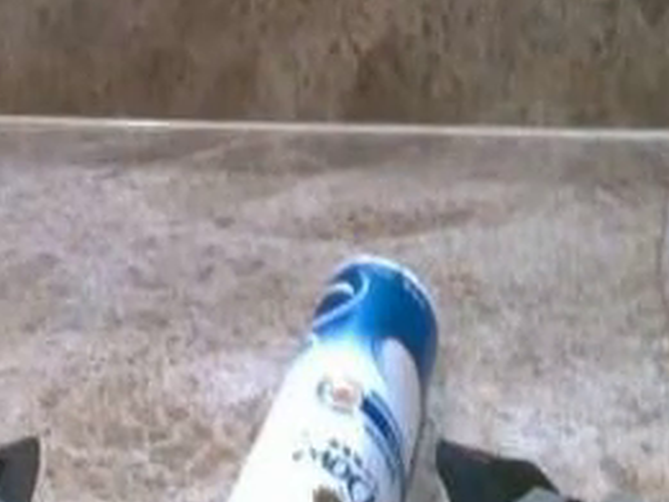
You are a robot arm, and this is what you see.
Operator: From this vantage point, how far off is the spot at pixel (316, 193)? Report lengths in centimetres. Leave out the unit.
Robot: 39.7
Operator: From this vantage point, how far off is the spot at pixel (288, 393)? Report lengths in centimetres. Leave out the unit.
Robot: 22.3
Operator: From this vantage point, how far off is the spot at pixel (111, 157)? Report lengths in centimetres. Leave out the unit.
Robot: 44.7
